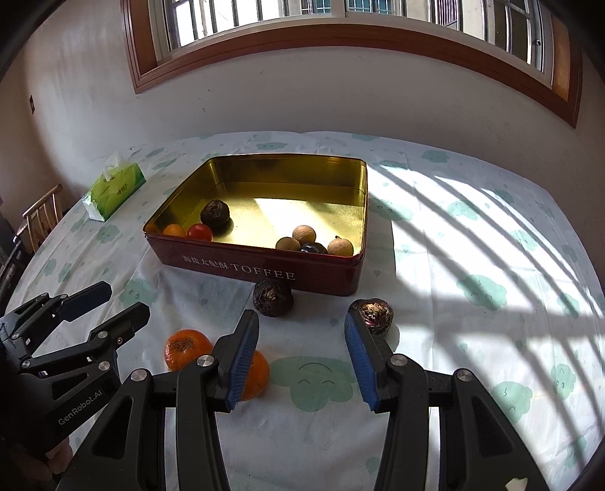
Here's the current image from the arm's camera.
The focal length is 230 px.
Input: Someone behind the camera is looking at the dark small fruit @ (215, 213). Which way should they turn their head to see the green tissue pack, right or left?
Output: Left
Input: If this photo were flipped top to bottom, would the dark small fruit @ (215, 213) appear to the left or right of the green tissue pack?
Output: Right
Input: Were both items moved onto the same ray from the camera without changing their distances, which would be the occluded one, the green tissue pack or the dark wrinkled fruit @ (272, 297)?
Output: The green tissue pack
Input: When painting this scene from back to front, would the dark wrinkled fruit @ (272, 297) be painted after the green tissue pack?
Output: Yes
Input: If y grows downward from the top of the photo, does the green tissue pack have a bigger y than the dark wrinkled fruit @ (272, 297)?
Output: No
